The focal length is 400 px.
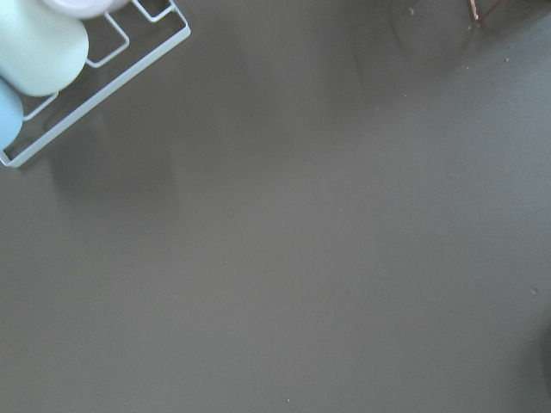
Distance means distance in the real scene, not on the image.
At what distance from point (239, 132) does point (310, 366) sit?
0.238 m

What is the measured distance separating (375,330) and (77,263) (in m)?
0.300

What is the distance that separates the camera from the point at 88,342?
390mm

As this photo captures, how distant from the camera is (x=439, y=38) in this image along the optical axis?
0.402m

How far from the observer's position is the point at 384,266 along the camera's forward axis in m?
0.391

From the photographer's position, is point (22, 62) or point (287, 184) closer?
point (22, 62)

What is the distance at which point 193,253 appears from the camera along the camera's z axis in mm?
394

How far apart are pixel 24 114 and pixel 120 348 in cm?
24.9

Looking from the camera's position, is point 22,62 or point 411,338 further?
point 411,338

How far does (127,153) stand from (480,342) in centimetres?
39.2

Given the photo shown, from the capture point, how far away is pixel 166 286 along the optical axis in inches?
15.44

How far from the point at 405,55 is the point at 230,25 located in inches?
7.05

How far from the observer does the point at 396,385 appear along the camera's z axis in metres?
0.385

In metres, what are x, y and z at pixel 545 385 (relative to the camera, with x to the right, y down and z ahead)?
(0.260, 0.171, 0.383)

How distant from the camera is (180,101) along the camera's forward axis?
0.401 m

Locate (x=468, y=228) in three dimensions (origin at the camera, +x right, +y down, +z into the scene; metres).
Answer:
(0.189, 0.019, 0.392)

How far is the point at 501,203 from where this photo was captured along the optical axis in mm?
393

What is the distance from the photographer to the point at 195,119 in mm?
400

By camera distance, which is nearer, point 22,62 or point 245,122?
point 22,62

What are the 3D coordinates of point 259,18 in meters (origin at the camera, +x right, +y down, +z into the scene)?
(-0.017, -0.192, 0.404)

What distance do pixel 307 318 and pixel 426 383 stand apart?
0.129 meters
